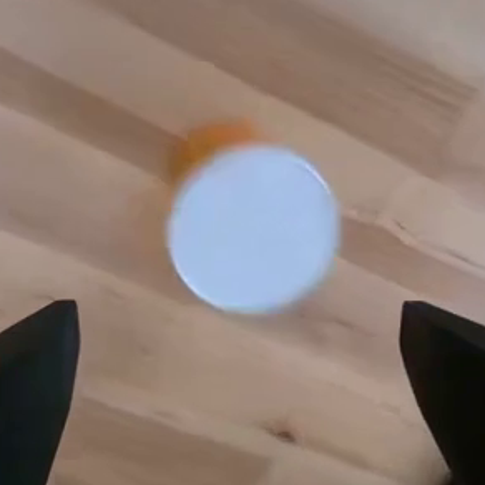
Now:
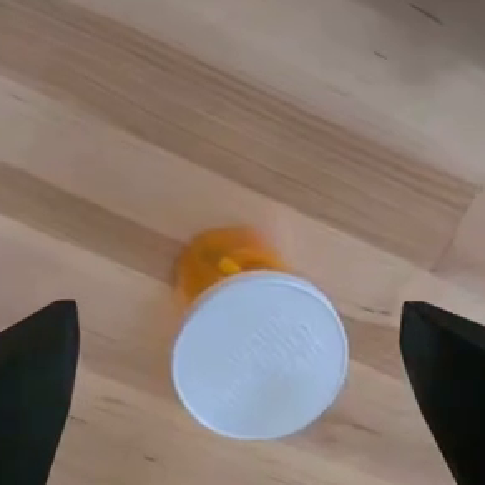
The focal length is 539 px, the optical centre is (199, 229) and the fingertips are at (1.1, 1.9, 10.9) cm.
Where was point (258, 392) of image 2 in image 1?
[248, 258]
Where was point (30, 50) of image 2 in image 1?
out of view
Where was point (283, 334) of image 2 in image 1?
[272, 205]
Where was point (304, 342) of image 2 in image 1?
[296, 217]
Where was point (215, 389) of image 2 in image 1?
[212, 260]
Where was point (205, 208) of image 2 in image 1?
[202, 101]
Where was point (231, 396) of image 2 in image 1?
[226, 262]
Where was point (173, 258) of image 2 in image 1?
[169, 152]
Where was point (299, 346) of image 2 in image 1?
[291, 220]
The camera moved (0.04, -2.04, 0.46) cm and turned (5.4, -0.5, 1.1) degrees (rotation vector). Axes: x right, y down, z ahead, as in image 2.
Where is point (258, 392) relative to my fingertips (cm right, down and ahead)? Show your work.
Same point in image 1: (248, 258)
Lens distortion: small
Corrected for the turn = (248, 258) rotated by (-5.4, 0.5, -1.1) degrees = (254, 308)
Disparity in y = 308 − 392 = -84 px
Pixels from centre = 308 − 229 = 79 px
Depth = (focal length × move down − pixels from centre × move ahead) ÷ disparity = (539 × (-2.04) − 79 × 0.46) ÷ (-84) = (-1099.56 − 36.34) ÷ (-84) = -1135.9 ÷ (-84) = 13.5 cm
Right of the camera = (x − centre x) × depth ÷ focal length = (258 − 199) × 13.5 ÷ 539 = 1.5 cm
Down from the camera = (y − centre y) × depth ÷ focal length = (392 − 229) × 13.5 ÷ 539 = 4.1 cm
Offset = (right, down, depth) − fingertips = (1.5, 4.1, 13.5) − (1.1, 1.9, 10.9) = (0.4, 2.2, 2.6) cm
Between the fingers? no
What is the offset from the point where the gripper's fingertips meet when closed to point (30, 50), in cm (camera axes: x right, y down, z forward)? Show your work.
Same point in image 1: out of view, so can't triangulate
Estimated depth ≈ 17.8 cm
Right of the camera = (x − centre x) × depth ÷ focal length = (30 − 199) × 17.8 ÷ 539 = -5.6 cm
Down from the camera = (y − centre y) × depth ÷ focal length = (50 − 229) × 17.8 ÷ 539 = -5.9 cm
Offset = (right, down, depth) − fingertips = (-5.6, -5.9, 17.8) − (1.1, 1.9, 10.9) = (-6.7, -7.8, 6.9) cm
Between the fingers? no
